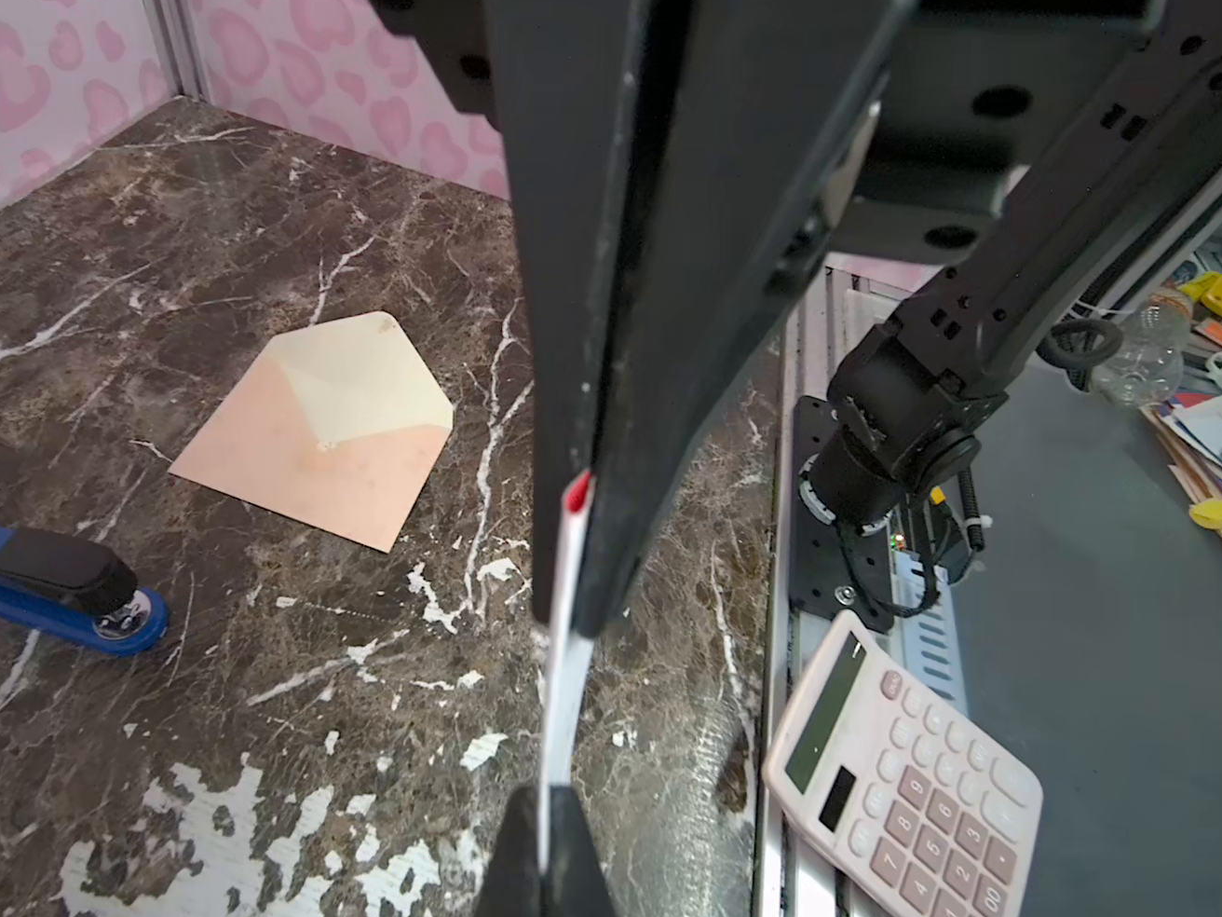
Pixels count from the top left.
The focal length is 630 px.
If columns are counted from the image's left edge, is the envelope's column number minus the blue stapler's negative or positive?
positive
If a detector's box for the blue stapler landed squarely on the envelope, is the box displaced to the left or right of where it belongs?
right
